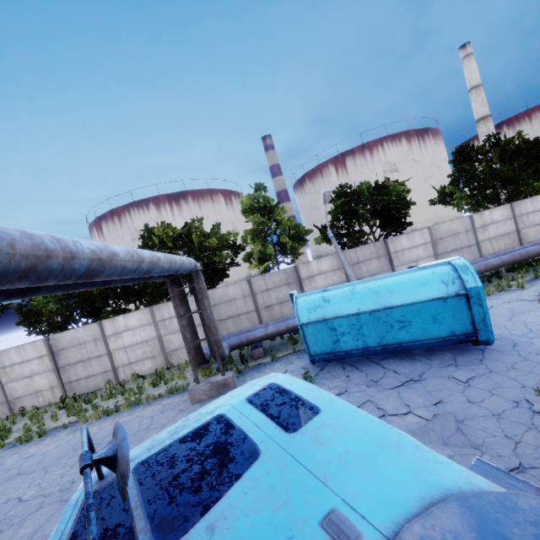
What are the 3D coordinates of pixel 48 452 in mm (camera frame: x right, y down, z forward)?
(-7870, 6491, 9594)

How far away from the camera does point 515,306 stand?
10680 mm

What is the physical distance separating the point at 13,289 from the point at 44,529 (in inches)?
257

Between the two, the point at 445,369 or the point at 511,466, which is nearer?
the point at 511,466

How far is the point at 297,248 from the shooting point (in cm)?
2077

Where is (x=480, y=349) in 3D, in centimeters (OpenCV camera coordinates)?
(648, 245, 831)

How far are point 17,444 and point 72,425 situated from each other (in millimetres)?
2192

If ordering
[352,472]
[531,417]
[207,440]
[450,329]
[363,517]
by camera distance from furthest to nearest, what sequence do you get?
1. [450,329]
2. [531,417]
3. [207,440]
4. [352,472]
5. [363,517]

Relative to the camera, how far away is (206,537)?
132 centimetres

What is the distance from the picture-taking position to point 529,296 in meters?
11.2

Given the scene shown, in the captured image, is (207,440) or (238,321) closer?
(207,440)

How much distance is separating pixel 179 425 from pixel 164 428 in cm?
836

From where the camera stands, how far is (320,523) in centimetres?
129

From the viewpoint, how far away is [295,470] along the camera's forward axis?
5.21ft

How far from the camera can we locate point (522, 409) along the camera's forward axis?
18.4 feet

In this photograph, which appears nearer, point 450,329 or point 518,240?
point 450,329

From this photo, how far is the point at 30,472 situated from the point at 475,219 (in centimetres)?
2425

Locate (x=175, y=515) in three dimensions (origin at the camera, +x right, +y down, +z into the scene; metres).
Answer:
(-0.83, 2.16, 2.38)

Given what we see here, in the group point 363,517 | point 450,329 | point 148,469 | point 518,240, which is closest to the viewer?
point 363,517

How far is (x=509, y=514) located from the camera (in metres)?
1.15

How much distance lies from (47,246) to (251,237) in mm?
19545

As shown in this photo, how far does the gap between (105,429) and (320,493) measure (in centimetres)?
1188

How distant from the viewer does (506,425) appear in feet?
17.5
